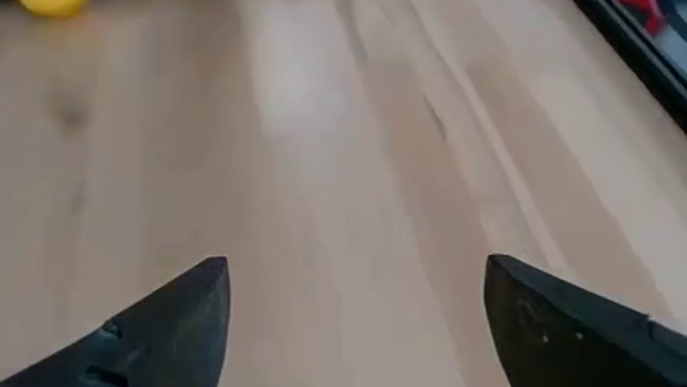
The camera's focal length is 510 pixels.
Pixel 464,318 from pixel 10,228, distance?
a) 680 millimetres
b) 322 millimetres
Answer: b
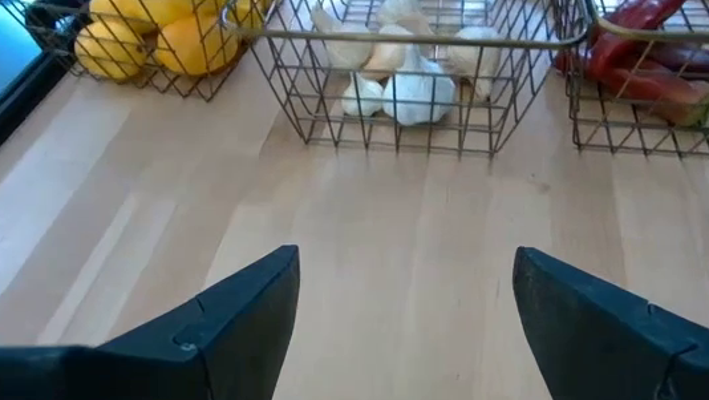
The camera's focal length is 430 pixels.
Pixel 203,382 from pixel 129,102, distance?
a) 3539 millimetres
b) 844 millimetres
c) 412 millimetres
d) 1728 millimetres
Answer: c
